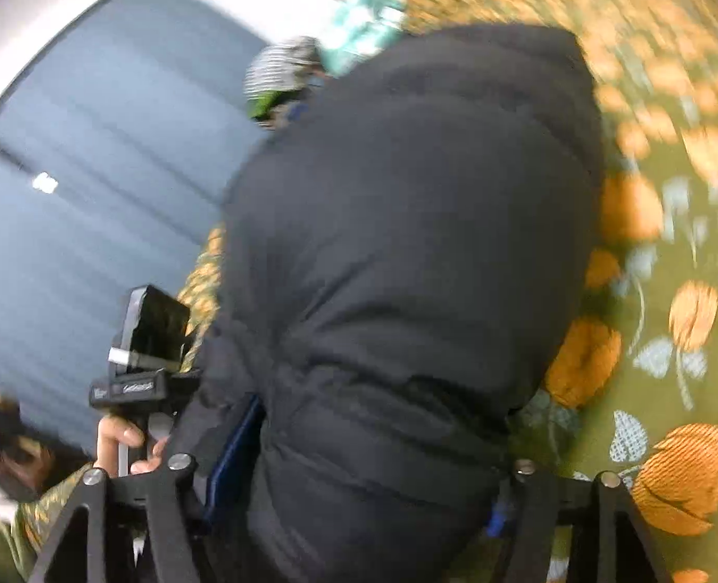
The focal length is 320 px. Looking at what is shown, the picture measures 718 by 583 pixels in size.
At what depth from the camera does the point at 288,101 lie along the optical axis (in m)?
1.831

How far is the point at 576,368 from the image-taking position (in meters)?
0.109

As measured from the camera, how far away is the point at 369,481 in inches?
2.43

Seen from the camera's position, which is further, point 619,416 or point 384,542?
point 619,416

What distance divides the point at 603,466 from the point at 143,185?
2.042 metres

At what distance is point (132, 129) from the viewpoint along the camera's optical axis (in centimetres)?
135.5

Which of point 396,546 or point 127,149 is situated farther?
point 127,149

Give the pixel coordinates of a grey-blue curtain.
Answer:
(73, 188)

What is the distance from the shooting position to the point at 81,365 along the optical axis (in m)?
1.313

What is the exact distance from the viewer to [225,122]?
1.668 m

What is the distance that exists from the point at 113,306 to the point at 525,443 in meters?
1.951

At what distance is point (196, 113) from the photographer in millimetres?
1566

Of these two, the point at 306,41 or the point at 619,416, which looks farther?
the point at 306,41

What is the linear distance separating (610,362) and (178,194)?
2005 millimetres

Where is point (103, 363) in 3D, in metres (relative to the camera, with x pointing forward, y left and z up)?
(1.393, 1.476, -0.390)

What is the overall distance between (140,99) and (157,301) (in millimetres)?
1958

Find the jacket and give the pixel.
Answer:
(410,214)

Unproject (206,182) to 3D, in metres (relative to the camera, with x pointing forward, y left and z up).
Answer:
(1.706, 0.904, 0.668)

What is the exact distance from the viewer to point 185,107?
59.67 inches
